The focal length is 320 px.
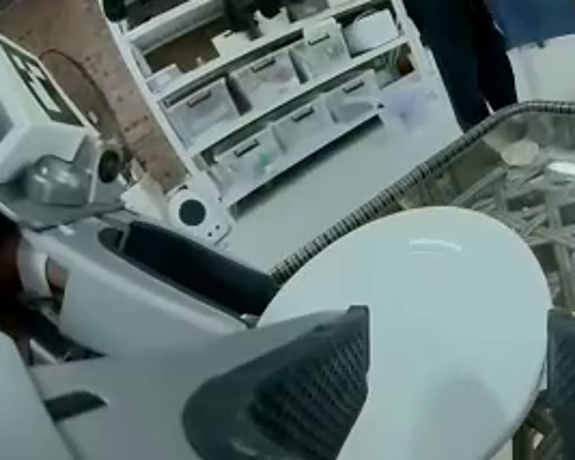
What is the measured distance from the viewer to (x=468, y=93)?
1004mm

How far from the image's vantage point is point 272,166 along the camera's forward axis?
2.39 metres

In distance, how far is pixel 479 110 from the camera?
103.3 cm

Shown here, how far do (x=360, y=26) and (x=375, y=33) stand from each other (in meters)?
0.14

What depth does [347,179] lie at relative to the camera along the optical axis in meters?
2.07

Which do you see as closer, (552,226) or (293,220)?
(552,226)

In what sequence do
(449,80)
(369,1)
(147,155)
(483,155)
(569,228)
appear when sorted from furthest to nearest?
(147,155) > (369,1) > (449,80) > (483,155) > (569,228)

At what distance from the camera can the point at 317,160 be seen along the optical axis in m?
2.64

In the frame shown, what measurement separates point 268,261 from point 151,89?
55.83 inches

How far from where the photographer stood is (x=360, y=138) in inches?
98.54

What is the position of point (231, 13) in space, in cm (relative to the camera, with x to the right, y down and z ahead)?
(-47.9, -135.3, 198.5)

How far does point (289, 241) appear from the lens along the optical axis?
1921 mm

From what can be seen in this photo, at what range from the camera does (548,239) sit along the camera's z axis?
142 mm

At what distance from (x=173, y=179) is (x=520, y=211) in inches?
112.39

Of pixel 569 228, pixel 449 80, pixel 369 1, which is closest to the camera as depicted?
pixel 569 228

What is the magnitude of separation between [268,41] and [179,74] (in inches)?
27.22

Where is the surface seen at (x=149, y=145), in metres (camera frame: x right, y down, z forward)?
(-1.092, -0.598, 2.652)

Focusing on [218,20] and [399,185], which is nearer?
[399,185]

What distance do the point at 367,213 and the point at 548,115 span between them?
0.18 m

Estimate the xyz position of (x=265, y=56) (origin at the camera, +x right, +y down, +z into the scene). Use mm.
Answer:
(-220, -1144, 2137)

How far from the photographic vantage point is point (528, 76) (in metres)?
1.09

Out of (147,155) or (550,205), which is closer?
(550,205)

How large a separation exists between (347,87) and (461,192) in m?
2.31
